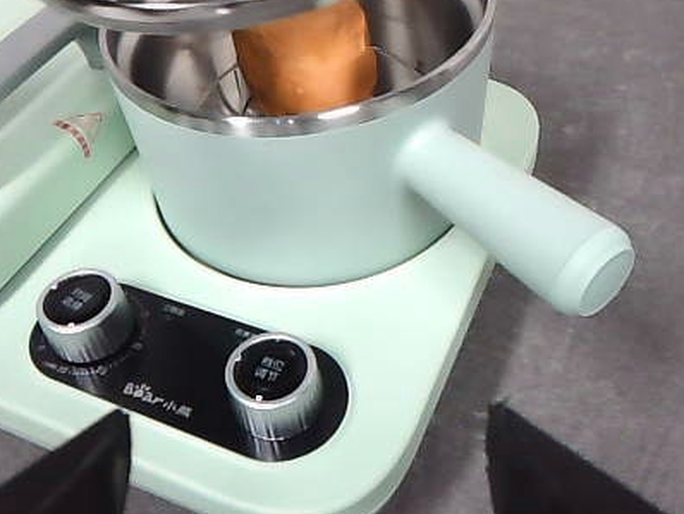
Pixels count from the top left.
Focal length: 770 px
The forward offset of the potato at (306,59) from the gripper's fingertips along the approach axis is 201 mm.
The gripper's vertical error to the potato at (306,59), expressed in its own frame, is 31 mm up.
